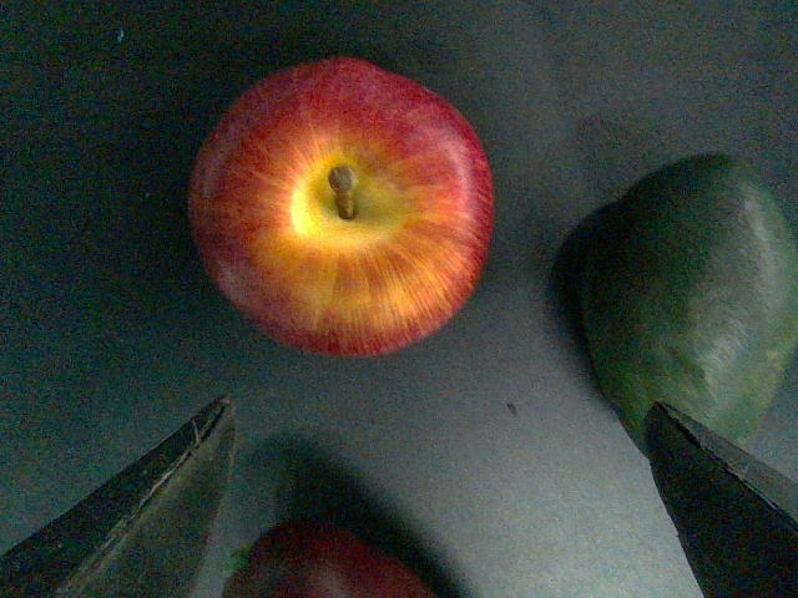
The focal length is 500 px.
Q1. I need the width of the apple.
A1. Approx. 8 cm

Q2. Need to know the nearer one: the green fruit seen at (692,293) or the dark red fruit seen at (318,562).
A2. The green fruit

